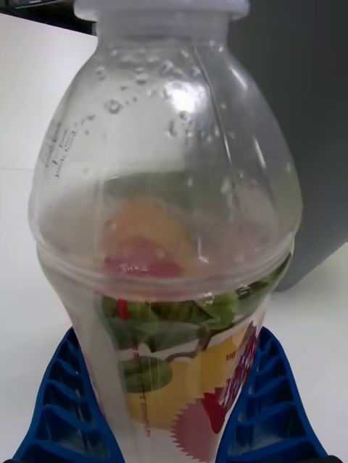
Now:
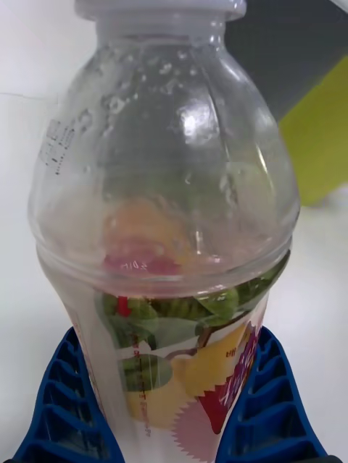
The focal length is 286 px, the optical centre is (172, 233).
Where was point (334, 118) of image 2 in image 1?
out of view
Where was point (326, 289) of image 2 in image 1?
out of view
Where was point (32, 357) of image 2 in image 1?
out of view
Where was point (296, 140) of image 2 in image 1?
out of view
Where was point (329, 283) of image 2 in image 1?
out of view
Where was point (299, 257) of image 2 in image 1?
out of view
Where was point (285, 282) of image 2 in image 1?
out of view
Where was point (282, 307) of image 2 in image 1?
out of view
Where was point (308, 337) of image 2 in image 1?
out of view
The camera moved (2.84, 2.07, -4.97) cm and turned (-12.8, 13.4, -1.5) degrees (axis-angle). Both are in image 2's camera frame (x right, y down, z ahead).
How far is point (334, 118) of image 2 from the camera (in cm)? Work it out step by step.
Same point in image 1: out of view, so can't triangulate
Depth by eye ≈ 35.6 cm
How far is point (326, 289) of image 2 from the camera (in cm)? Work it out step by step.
Same point in image 1: out of view, so can't triangulate
Depth by eye ≈ 37.5 cm
